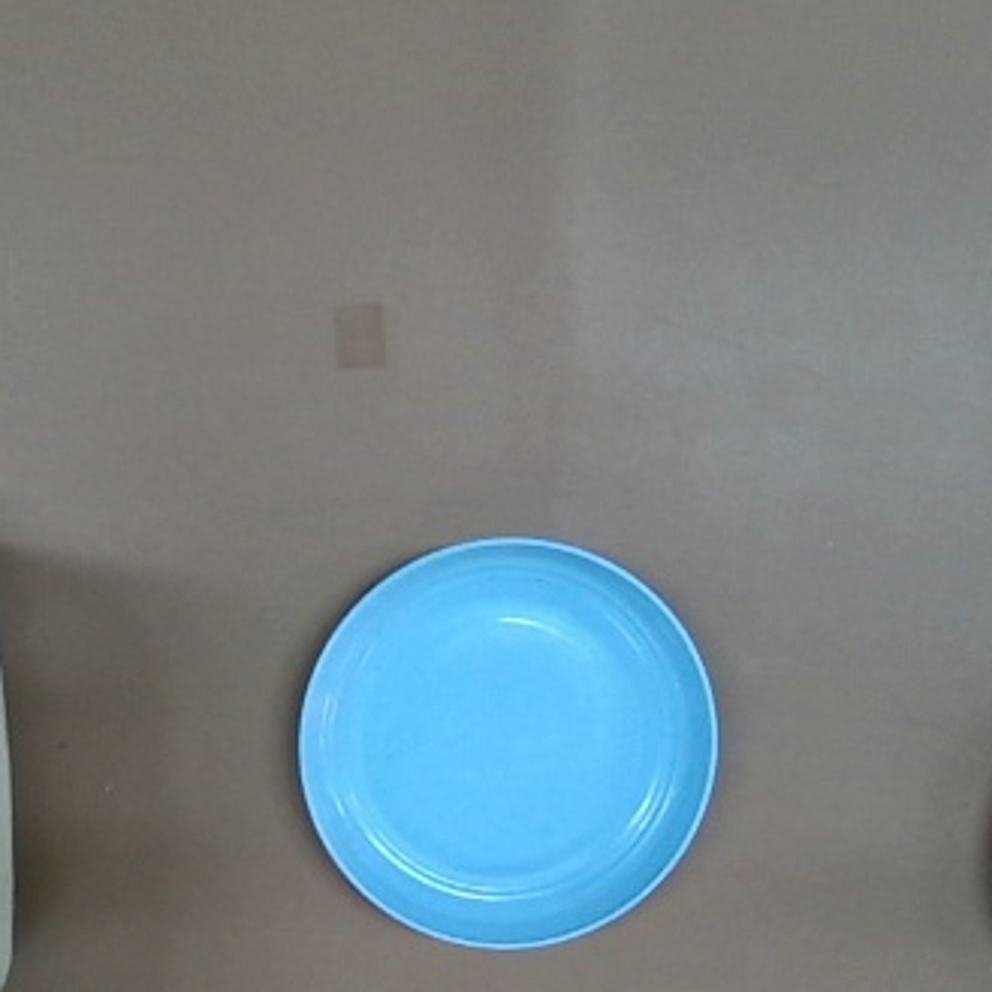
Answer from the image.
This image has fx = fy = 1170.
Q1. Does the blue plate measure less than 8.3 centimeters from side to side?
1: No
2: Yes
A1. 1

